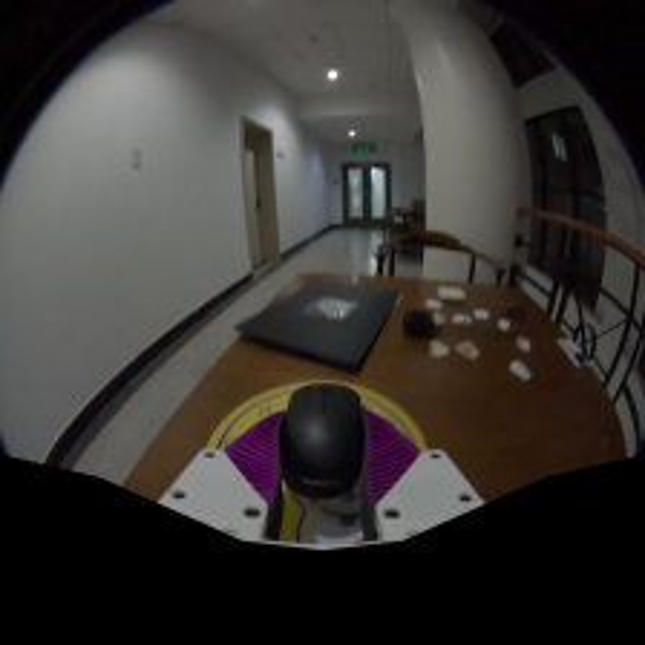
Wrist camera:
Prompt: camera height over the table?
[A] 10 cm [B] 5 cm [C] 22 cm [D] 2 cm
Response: C

